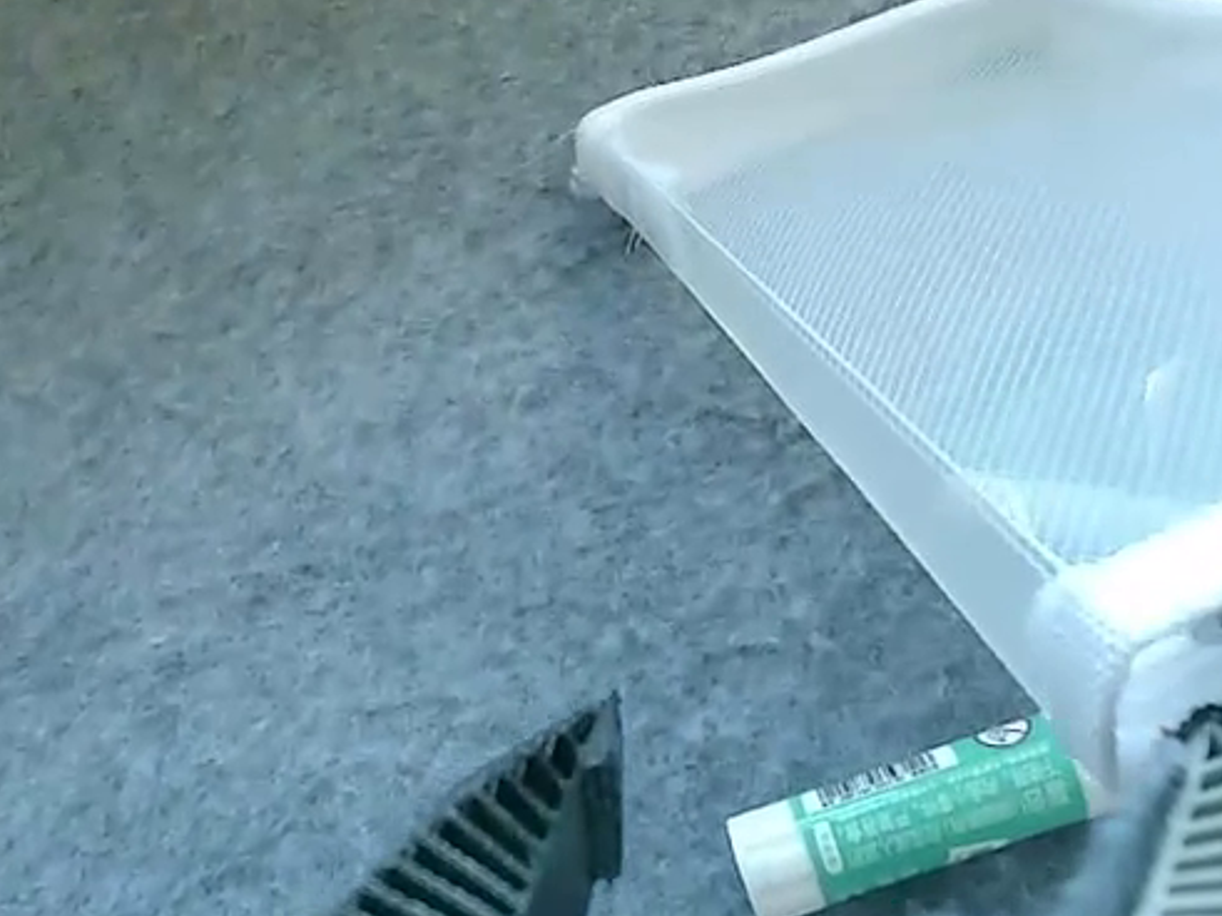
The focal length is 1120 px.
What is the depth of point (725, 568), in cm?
23.9
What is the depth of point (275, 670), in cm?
24.9
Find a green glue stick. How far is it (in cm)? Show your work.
Position in the image: (914, 815)
Edge pixels: (892, 766), (928, 872)
Apparent size = sqrt((928 - 892)^2 + (872 - 766)^2) = 112 px
True size: about 1.9 cm
Depth = focal length * true size / apparent size = 1120 * 1.9 / 112 = 19.0 cm
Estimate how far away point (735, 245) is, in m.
0.260
